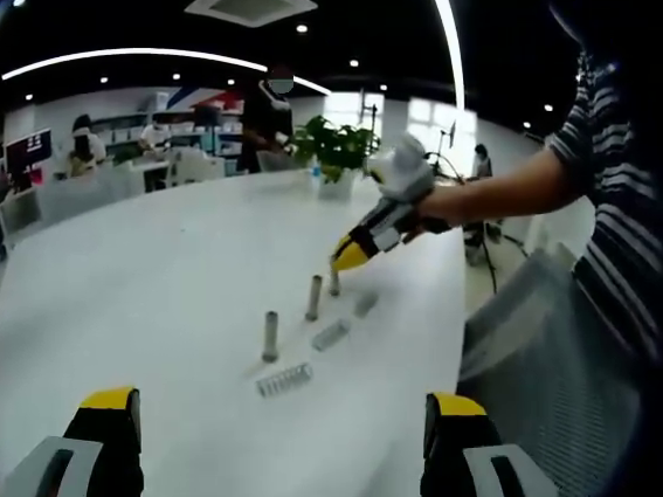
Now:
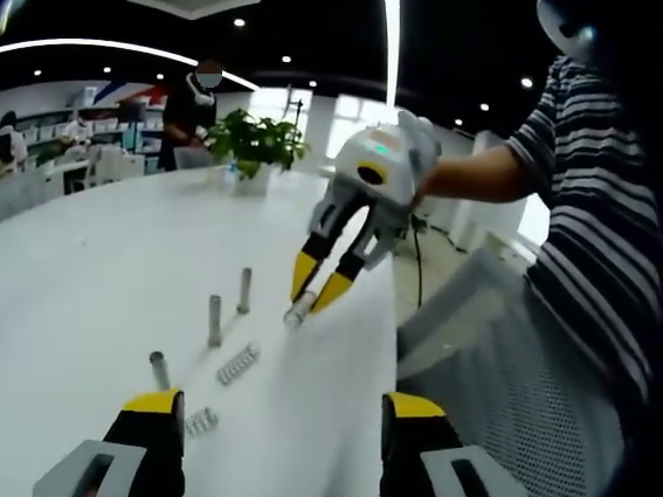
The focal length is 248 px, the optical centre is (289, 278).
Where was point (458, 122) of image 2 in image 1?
[527, 124]
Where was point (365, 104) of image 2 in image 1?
[436, 107]
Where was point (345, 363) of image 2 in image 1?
[419, 344]
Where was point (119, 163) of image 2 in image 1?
[200, 164]
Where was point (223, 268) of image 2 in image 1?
[317, 260]
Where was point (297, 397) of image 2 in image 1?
[378, 366]
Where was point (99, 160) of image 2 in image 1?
[180, 161]
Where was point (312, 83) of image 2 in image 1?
[383, 87]
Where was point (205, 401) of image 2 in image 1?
[301, 363]
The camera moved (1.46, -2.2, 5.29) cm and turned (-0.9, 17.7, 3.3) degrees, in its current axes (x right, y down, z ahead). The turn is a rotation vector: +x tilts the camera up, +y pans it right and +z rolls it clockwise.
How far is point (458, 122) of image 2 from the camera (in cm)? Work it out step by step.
Match in image 1: (527, 124)
Lens distortion: too large to triangulate
Depth ≈ 325.9 cm
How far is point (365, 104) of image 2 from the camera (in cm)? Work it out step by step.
Match in image 1: (436, 107)
Lens distortion: too large to triangulate
Depth ≈ 373.6 cm
